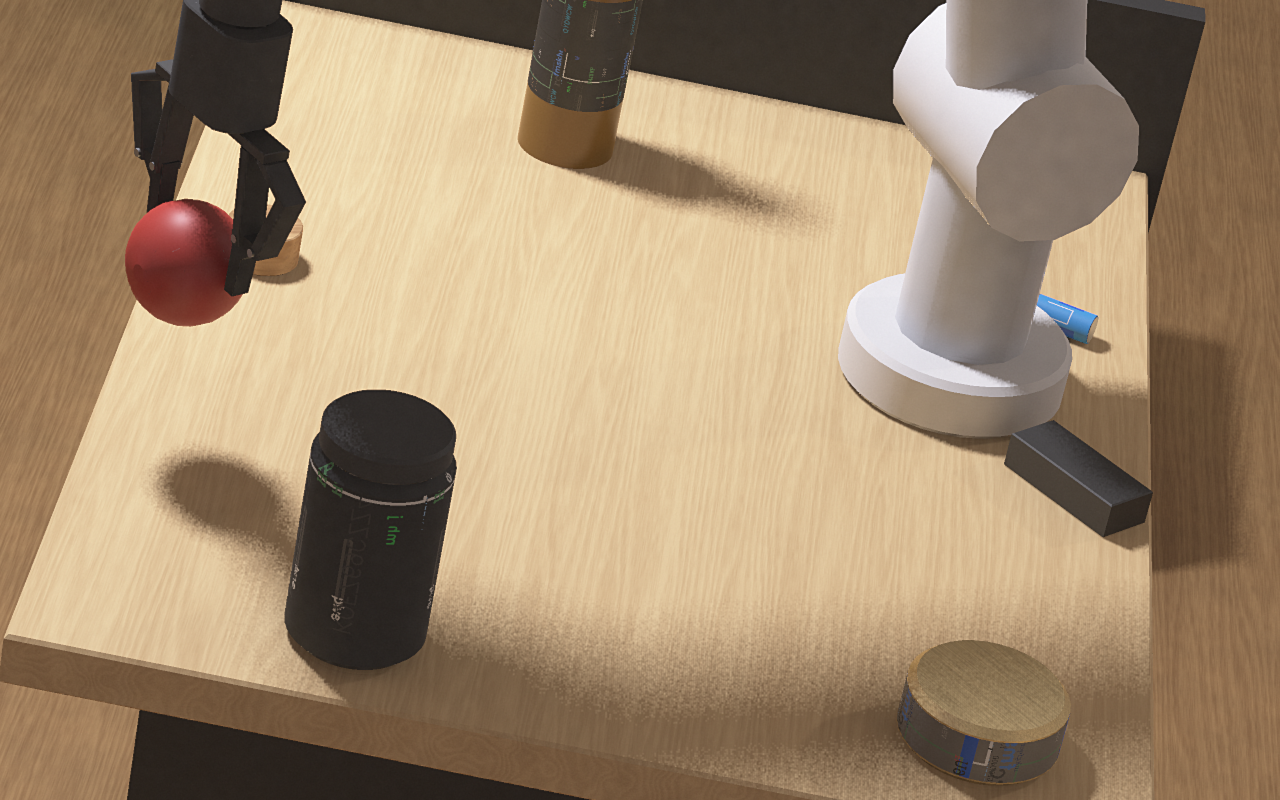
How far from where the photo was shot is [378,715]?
2.18m

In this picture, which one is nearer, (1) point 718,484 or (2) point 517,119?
(1) point 718,484

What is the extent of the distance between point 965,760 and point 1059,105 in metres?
0.40

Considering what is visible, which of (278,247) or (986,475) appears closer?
(278,247)

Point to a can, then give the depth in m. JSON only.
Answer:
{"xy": [983, 712], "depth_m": 2.203}

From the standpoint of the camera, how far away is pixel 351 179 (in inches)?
103.34

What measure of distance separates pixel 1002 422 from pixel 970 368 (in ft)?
0.12

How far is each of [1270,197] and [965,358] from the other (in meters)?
2.10

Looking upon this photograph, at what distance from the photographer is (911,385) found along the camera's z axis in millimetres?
2480

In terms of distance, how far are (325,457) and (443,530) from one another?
0.239 ft

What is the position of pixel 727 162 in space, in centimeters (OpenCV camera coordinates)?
(5.4, -14.8, 272.6)

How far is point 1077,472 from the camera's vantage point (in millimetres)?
2441

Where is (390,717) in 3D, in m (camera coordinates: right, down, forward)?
(-0.124, 0.158, 2.177)

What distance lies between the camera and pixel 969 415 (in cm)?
248.2

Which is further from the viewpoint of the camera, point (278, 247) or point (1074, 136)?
point (1074, 136)

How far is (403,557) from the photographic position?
216.2 cm

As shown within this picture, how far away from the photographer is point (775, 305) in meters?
2.58

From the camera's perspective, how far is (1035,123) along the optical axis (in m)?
2.39
